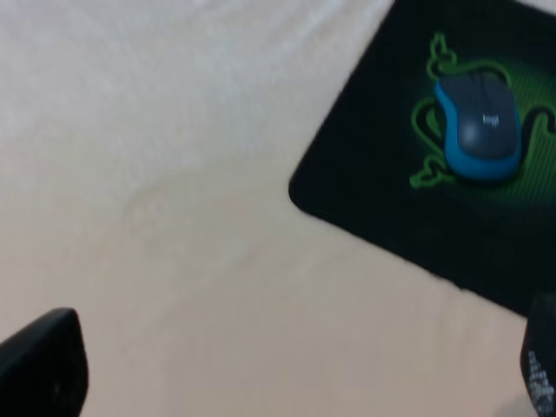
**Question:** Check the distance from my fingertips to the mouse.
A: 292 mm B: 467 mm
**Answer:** A: 292 mm

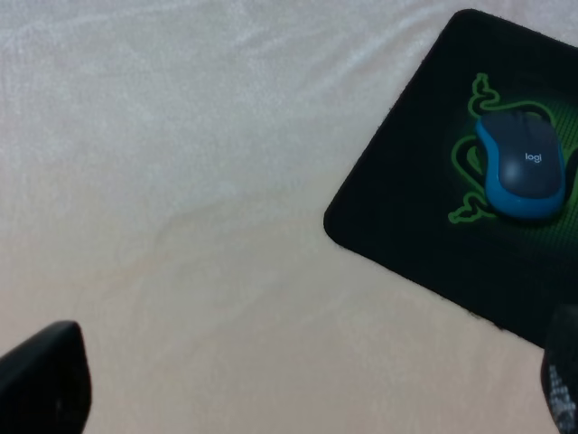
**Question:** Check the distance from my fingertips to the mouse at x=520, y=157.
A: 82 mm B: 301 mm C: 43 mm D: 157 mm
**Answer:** B: 301 mm

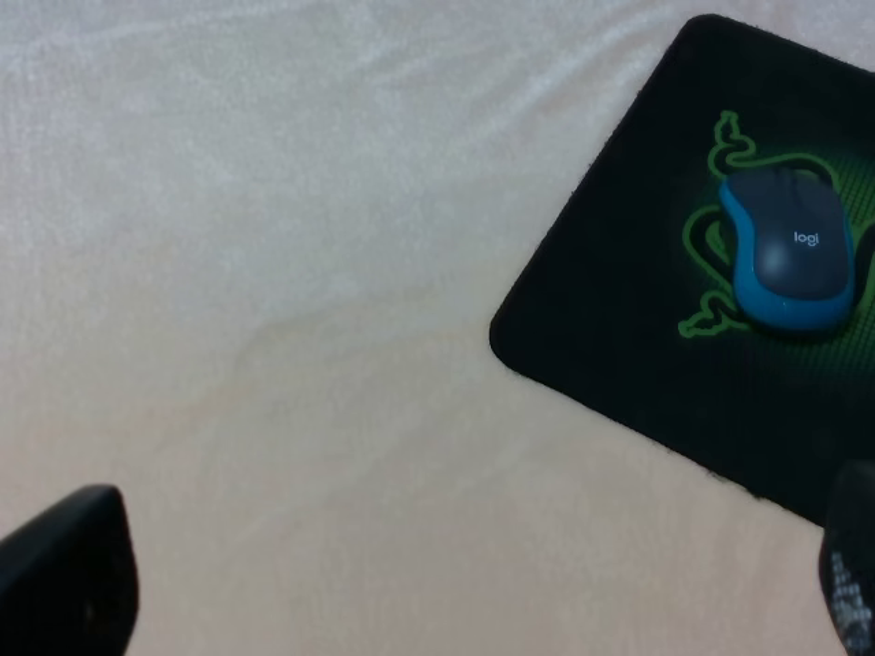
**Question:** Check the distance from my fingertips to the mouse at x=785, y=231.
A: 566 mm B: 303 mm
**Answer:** B: 303 mm

